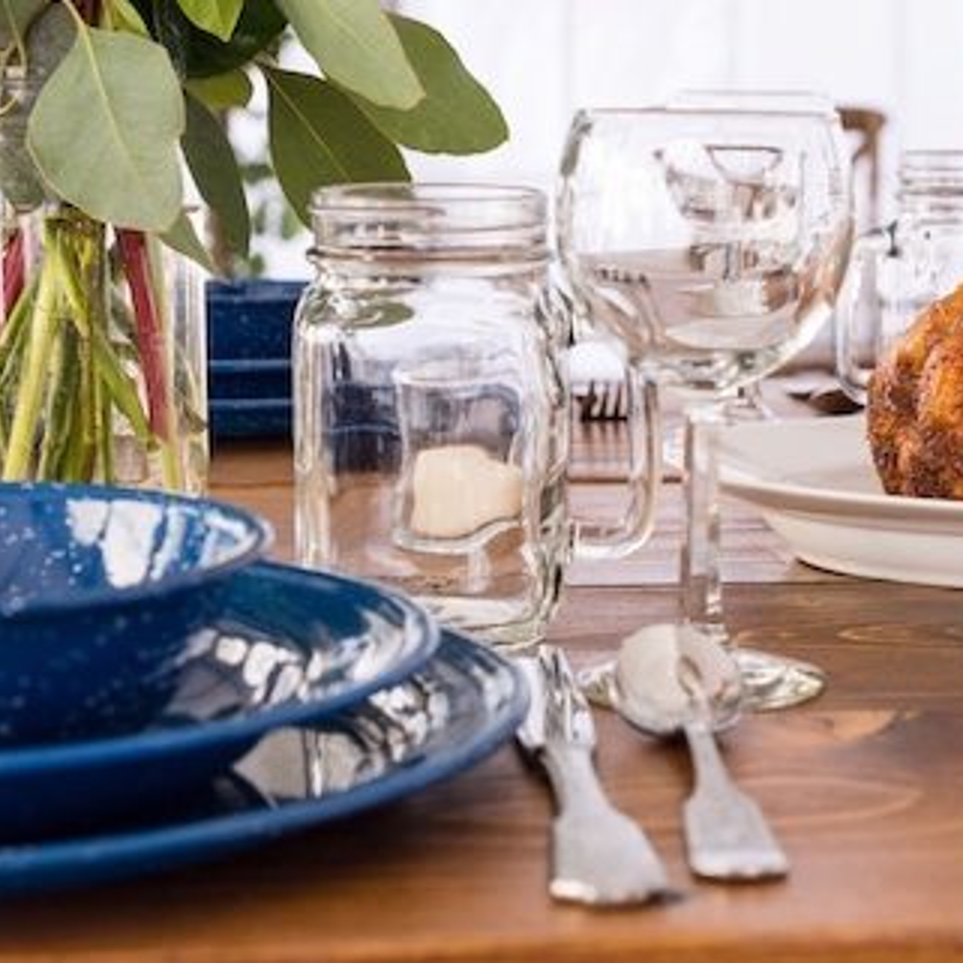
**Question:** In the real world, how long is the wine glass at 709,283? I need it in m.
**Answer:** 0.18 metres.

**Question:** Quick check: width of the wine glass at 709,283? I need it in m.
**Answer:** 0.08 metres.

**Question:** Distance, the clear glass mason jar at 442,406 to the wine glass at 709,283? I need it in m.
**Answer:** 0.11 metres.

